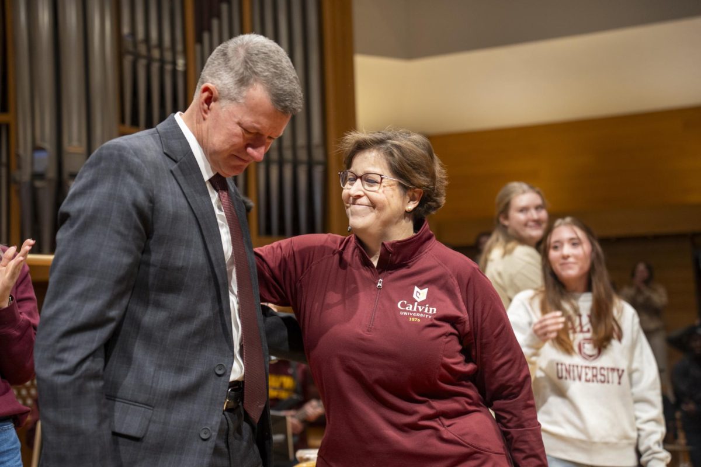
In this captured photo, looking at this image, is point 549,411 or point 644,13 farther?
point 644,13

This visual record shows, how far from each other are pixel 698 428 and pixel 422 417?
3.95 meters

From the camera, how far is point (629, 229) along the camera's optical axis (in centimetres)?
732

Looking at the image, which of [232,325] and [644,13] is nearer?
[232,325]

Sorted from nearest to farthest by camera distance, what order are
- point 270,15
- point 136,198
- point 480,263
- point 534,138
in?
point 136,198
point 480,263
point 270,15
point 534,138

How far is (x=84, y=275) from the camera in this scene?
139 cm

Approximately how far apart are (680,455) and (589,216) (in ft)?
7.94

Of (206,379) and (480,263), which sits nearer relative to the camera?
(206,379)

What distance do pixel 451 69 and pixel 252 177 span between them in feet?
7.77

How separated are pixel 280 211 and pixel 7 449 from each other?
2.91 meters

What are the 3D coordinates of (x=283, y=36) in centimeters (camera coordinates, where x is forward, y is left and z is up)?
(476, 42, 125)

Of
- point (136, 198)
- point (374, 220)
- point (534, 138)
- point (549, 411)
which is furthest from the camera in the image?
point (534, 138)

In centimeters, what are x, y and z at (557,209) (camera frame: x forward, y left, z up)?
(741, -204, 23)

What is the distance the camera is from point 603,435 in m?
2.86

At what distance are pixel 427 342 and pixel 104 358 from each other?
80 centimetres

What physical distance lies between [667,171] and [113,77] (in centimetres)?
521

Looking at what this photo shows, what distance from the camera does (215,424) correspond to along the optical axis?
1546mm

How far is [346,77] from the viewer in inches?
194

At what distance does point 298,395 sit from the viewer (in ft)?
14.3

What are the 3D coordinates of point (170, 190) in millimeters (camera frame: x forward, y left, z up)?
(1563, 375, 90)

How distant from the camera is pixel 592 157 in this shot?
23.9 feet

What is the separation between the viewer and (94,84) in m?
4.12

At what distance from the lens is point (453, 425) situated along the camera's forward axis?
6.21 ft
